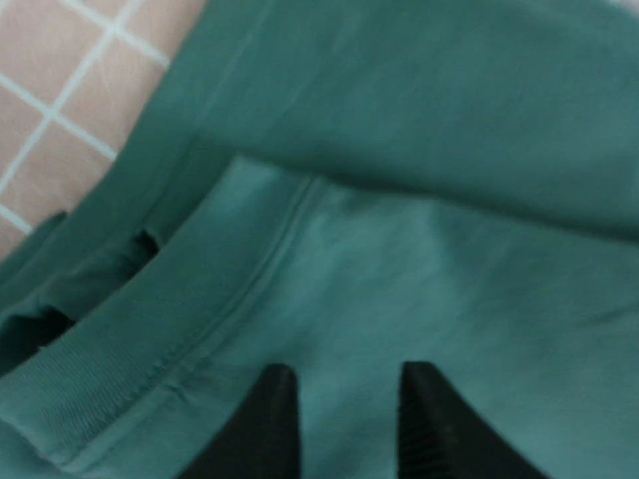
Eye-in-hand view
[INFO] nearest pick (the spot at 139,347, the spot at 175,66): The spot at 139,347
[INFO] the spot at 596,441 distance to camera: 168 millimetres
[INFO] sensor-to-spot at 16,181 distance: 215 millimetres
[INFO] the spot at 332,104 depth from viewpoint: 196 millimetres
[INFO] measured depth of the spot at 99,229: 197 millimetres
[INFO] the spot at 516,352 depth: 174 millimetres
